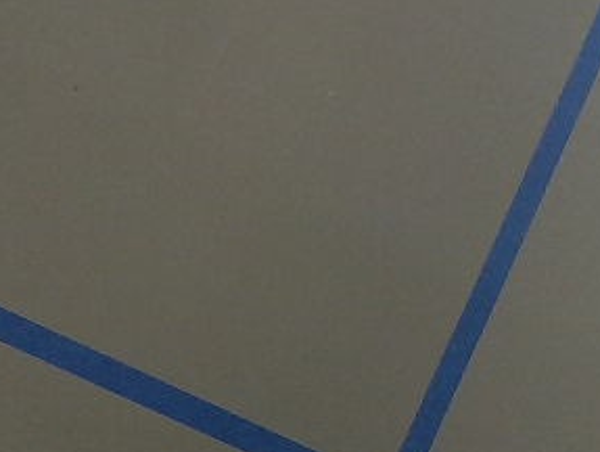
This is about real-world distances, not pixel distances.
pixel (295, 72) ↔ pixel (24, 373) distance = 13.9 centimeters.
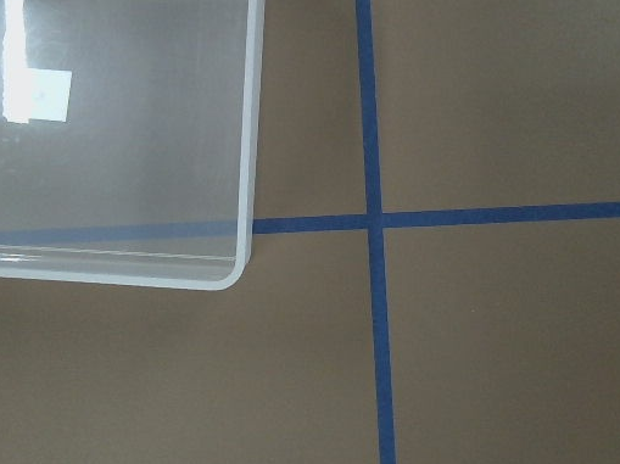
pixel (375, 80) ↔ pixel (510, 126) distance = 9.3 centimeters.
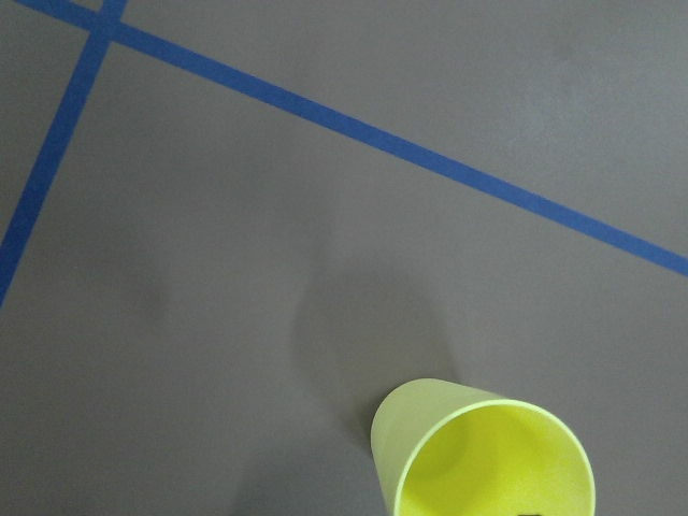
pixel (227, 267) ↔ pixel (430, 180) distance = 11.2 centimeters.
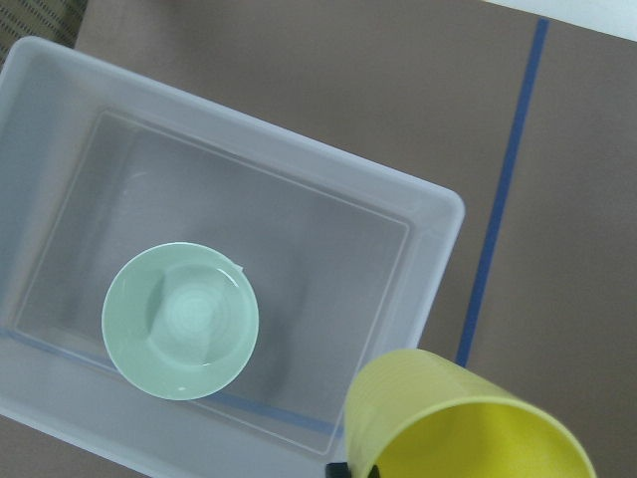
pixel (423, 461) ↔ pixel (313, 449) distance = 20.1 centimeters.
